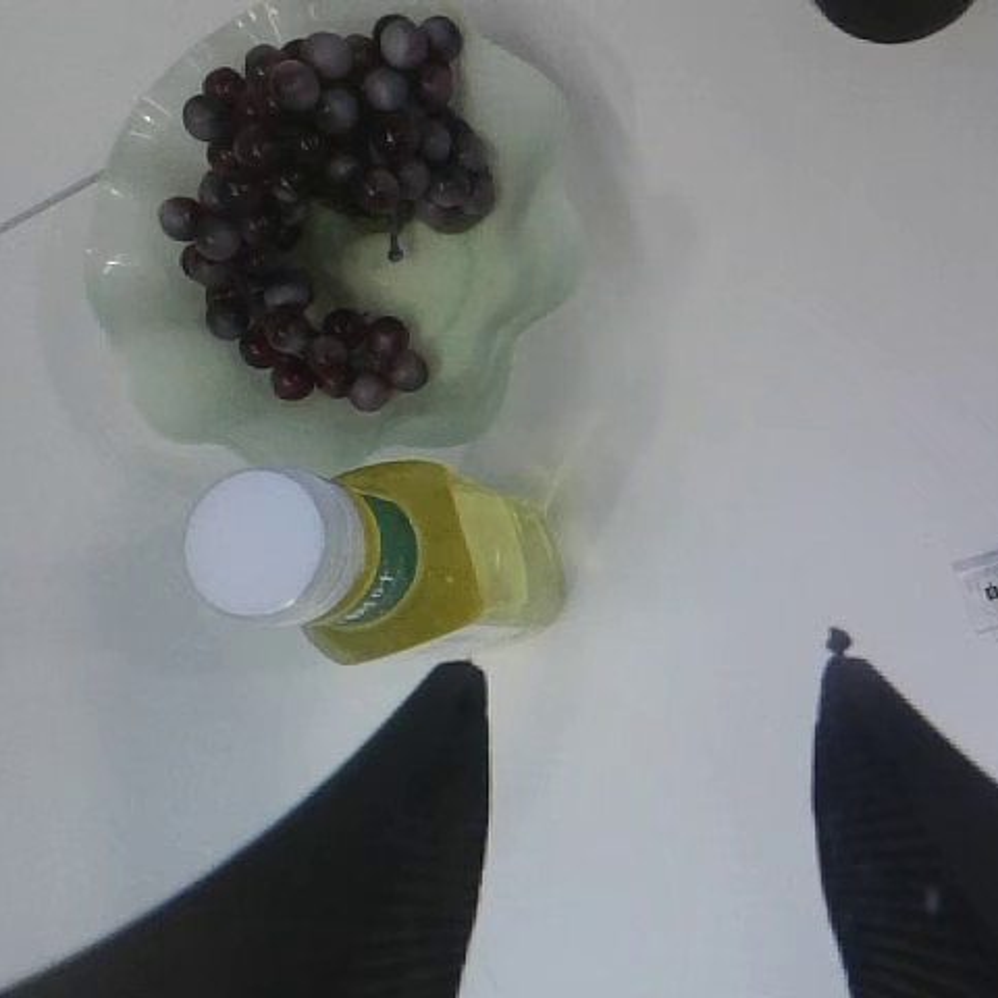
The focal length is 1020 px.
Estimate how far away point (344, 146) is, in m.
0.423
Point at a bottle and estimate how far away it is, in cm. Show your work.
Pixel: (396, 556)
Edges: (368, 467), (378, 656)
Size in pixels = sqrt((378 - 368)^2 + (656 - 467)^2) = 189 px
Physical size ≈ 6.0 cm
Depth = focal length * physical size / size in pixels = 1020 * 6.0 / 189 = 32.4 cm
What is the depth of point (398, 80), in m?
0.422
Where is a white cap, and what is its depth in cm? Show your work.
Pixel: (277, 545)
Edges: (184, 545), (364, 545)
Size in pixels = 364 - 184 = 180 px
Physical size ≈ 4.4 cm
Depth = focal length * physical size / size in pixels = 1020 * 4.4 / 180 = 24.9 cm
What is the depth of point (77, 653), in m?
0.484
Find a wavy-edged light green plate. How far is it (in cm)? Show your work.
Pixel: (470, 290)
Edges: (92, 234), (581, 234)
Size in pixels = 581 - 92 = 489 px
Physical size ≈ 22.1 cm
Depth = focal length * physical size / size in pixels = 1020 * 22.1 / 489 = 46.1 cm
